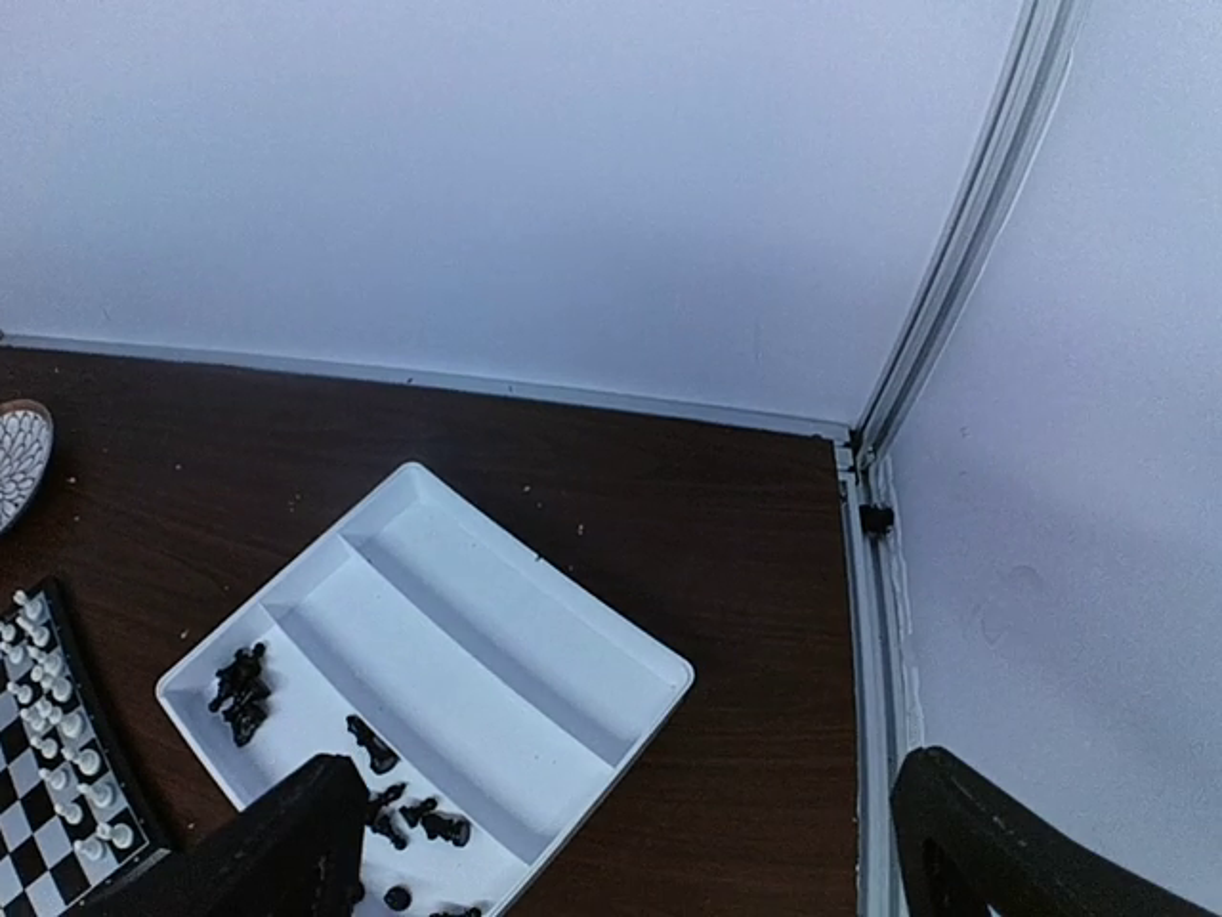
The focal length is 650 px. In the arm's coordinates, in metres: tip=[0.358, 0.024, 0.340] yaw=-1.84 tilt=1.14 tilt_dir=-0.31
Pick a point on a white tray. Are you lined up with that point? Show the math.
White tray: at (516, 696)
Spot straight below the gripper: (590, 895)
Offset right in the picture ≈ -0.052 m
Offset up in the picture ≈ 0.134 m
Picture right, in the arm's axes = (cos(yaw), sin(yaw)) = (cos(-1.84), sin(-1.84)) = (-0.266, -0.964)
Picture up, in the arm's axes = (-sin(yaw), cos(yaw)) = (0.964, -0.266)
Move = offset right · picture right + offset up · picture up = -0.052 · (-0.266, -0.964) + 0.134 · (0.964, -0.266) = (0.143, 0.014) m
New position = tip + move = (0.358, 0.024) + (0.143, 0.014) = (0.501, 0.038) m
Distance to move = √(0.143² + 0.014²) = 0.144 m
Lined up (within 0.02 m)? 0.144 ≥ 0.02, so no
